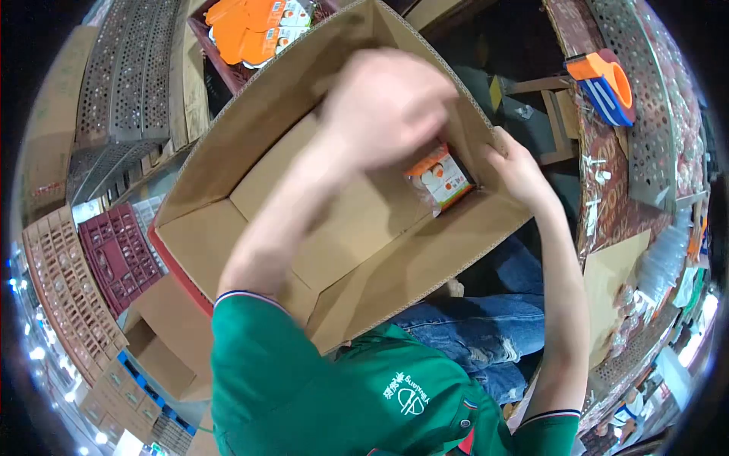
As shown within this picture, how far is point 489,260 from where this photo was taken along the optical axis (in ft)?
1.701

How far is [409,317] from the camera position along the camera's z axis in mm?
441

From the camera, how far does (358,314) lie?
1.261 feet

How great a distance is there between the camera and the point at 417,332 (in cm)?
41.1

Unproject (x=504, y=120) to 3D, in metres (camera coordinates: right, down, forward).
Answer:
(0.461, -0.385, 0.638)

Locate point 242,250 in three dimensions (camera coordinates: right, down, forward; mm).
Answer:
(-141, 20, 232)

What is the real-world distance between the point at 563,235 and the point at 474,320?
0.255 metres

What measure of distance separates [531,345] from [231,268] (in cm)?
54.4

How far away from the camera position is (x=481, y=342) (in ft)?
1.197

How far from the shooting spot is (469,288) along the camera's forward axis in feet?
1.748

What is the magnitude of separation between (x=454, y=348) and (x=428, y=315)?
8.9 centimetres

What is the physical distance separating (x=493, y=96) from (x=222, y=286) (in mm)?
864

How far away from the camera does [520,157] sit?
243mm

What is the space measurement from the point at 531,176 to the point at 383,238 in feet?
1.254

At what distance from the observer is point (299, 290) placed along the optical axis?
0.570 metres

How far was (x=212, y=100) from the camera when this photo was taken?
620mm

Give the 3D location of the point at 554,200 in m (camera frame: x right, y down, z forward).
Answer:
(0.236, -0.041, 0.228)
